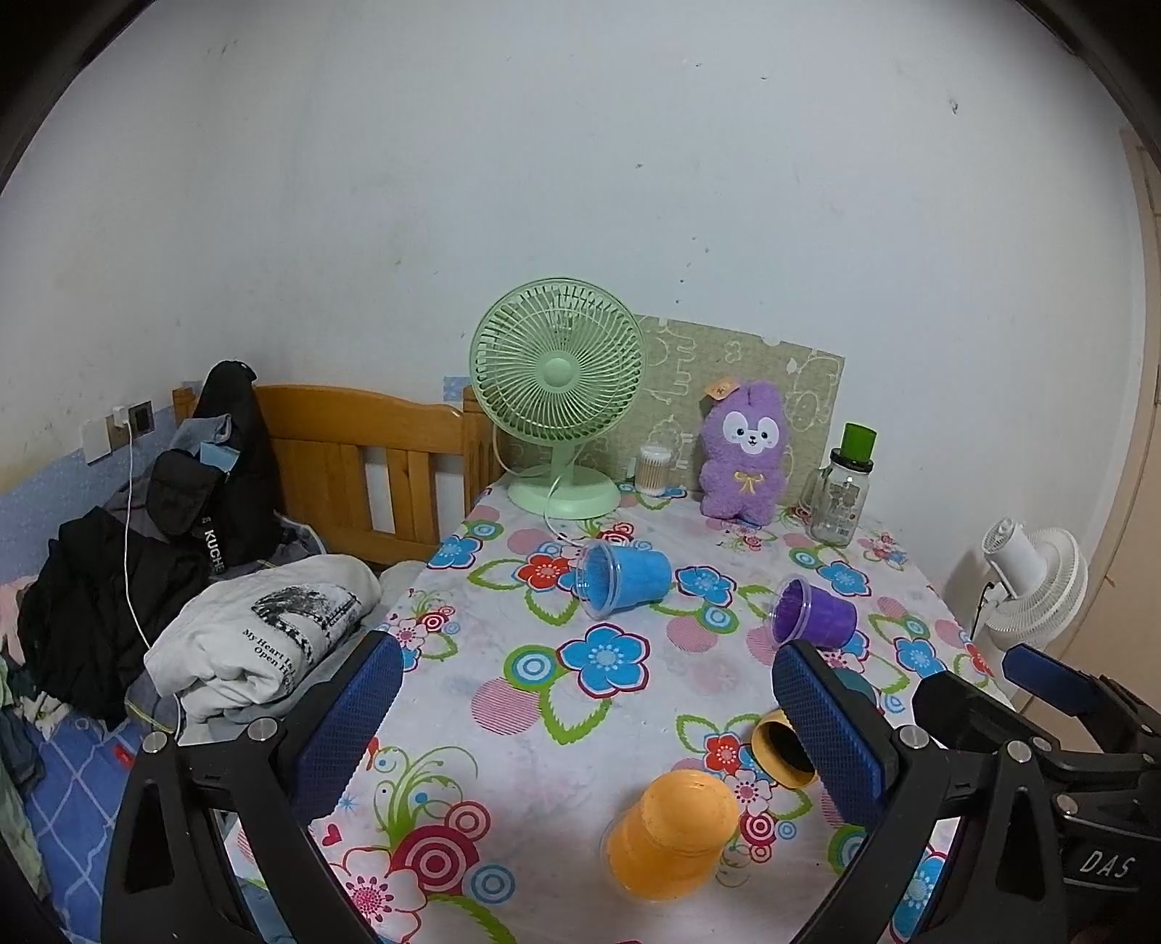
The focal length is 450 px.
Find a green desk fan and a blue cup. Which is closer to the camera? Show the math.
Green desk fan: pixel (558, 352), depth ≈ 49.6 cm
Blue cup: pixel (614, 578), depth ≈ 41.7 cm
Comparison: 41.7 < 49.6
Answer: blue cup
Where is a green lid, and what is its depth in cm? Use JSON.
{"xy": [856, 447], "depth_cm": 56.6}
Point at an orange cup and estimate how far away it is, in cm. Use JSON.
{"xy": [667, 844], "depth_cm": 16.6}
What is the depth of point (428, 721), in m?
0.30
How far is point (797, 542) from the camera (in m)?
0.63
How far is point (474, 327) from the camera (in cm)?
70.0
